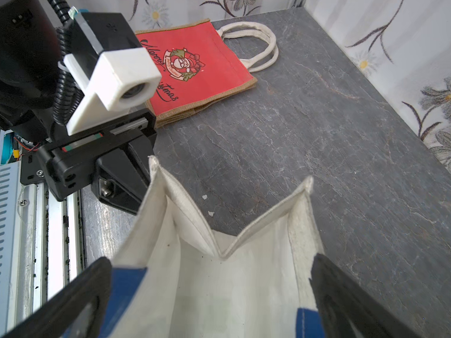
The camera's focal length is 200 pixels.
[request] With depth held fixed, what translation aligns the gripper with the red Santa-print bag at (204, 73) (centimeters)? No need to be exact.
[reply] left by 1 centimetre, up by 4 centimetres
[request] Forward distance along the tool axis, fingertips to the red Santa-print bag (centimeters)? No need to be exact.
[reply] 44 centimetres
